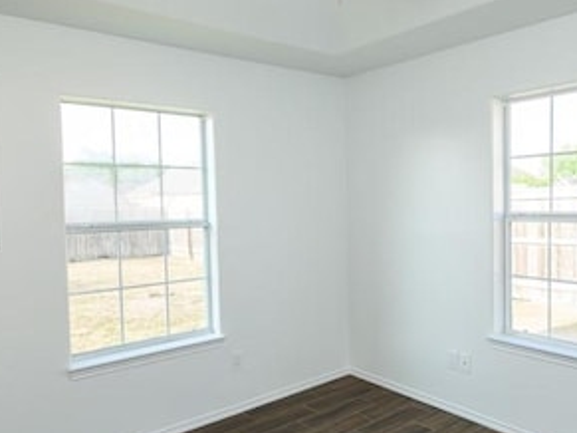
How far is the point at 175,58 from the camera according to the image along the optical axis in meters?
3.43

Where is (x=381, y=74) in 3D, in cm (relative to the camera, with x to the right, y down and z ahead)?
(76, -111, 392)

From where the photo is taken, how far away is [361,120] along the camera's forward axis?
4121mm

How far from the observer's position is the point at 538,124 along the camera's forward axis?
298 cm

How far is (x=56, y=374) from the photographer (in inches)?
121

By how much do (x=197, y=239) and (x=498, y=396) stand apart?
2303 mm

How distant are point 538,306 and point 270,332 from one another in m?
1.93

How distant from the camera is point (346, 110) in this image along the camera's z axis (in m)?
4.27

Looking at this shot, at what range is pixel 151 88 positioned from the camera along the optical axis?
335 centimetres

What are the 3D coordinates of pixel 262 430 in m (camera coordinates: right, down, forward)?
(-0.14, 1.42, 3.43)

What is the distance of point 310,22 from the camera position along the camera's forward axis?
3438 mm

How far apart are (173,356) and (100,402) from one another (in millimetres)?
486

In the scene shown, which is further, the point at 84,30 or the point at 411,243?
the point at 411,243

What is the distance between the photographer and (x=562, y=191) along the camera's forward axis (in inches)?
113

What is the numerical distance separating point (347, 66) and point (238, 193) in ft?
4.25

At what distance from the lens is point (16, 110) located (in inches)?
115

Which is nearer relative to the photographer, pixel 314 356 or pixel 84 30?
pixel 84 30

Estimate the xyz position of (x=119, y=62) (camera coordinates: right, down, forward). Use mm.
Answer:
(-988, -931, 3233)

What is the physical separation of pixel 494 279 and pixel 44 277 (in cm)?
270

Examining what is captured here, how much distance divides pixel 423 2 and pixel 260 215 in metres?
1.85

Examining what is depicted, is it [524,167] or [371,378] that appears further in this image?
[371,378]
